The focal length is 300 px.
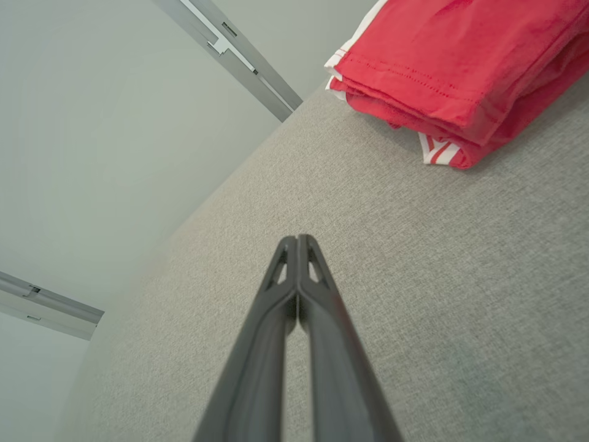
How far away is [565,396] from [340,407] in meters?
0.115

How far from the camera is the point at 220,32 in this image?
2.053 ft

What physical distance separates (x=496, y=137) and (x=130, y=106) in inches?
29.35

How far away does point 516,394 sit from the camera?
0.123m

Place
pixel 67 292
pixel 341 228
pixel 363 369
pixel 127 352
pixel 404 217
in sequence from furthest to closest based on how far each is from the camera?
pixel 67 292, pixel 127 352, pixel 341 228, pixel 404 217, pixel 363 369

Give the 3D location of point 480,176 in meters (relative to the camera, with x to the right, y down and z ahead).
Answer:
(0.104, -0.025, 0.173)

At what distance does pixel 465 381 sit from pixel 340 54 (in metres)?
0.234

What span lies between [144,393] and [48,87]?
687 mm

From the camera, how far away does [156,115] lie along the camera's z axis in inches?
27.82

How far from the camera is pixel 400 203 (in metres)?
0.200

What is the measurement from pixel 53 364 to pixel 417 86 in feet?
3.785

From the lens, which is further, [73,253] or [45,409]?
[73,253]

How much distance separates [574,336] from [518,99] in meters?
0.122

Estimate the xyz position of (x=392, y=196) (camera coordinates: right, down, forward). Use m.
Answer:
(0.066, -0.017, 0.207)

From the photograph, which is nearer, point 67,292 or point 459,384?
point 459,384

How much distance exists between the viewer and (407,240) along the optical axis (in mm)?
184

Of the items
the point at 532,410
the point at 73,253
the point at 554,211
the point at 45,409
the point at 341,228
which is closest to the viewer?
the point at 532,410

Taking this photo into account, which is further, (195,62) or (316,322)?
(195,62)

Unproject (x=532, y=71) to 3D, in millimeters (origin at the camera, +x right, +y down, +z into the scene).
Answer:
(108, -68, 136)

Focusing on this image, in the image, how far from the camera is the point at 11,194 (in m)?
0.770

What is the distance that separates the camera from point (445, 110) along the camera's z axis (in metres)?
0.157

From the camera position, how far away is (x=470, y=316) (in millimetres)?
145

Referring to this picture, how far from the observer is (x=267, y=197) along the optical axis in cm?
32.6
